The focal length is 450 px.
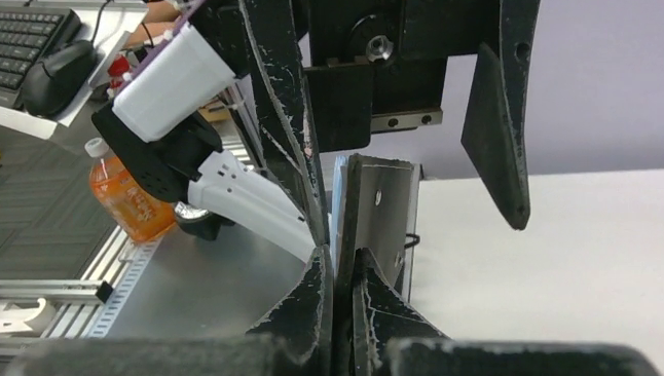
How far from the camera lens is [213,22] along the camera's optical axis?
325mm

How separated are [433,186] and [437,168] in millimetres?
61

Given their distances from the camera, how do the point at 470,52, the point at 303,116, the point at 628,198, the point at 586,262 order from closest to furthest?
the point at 303,116 < the point at 470,52 < the point at 586,262 < the point at 628,198

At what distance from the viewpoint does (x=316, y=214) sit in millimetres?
187

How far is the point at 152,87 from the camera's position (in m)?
0.41

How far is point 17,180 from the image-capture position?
2.79 metres

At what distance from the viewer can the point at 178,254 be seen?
0.79 meters

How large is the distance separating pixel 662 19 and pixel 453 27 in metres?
0.53

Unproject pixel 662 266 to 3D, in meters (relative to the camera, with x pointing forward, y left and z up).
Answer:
(0.549, -0.428, -0.101)

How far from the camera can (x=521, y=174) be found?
0.641ft

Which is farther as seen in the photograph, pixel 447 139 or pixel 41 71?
pixel 447 139

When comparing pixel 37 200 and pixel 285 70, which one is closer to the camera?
pixel 285 70

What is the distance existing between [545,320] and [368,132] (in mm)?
431

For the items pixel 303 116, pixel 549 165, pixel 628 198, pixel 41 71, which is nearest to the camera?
pixel 303 116

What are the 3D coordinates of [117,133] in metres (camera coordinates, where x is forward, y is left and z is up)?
(0.462, 0.217, 0.056)

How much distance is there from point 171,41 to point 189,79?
0.03 m

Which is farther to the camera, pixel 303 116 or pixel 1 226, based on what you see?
pixel 1 226

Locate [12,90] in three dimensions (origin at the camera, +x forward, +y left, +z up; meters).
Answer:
(0.553, 0.384, 0.117)

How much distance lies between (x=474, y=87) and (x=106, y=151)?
2.225 ft

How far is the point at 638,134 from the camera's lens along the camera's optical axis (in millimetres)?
676

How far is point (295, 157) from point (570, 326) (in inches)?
18.96

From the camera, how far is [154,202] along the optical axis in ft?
2.59

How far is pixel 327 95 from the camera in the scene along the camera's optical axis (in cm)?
22.8
